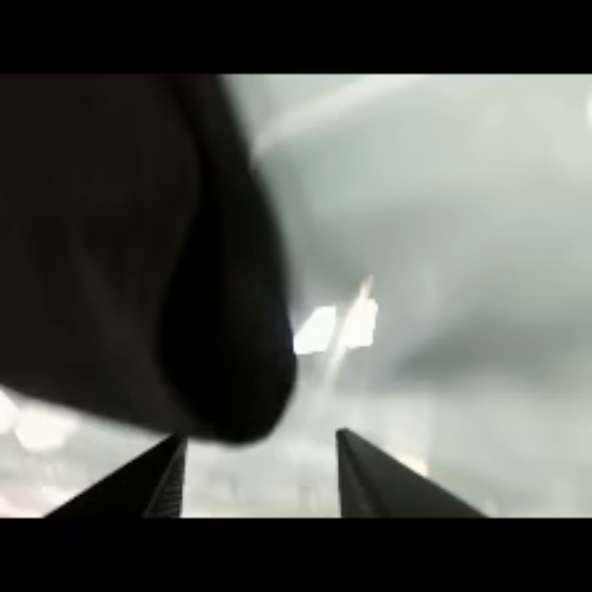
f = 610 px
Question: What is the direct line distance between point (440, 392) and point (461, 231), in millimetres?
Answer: 56 mm.

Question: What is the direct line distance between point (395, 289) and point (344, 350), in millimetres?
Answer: 31 mm.

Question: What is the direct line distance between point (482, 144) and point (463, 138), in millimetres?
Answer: 4 mm.

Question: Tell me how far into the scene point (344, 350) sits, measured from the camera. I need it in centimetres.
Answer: 18 cm.

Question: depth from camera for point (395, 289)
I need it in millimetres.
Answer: 159 mm.

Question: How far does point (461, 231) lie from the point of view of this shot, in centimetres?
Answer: 14 cm.

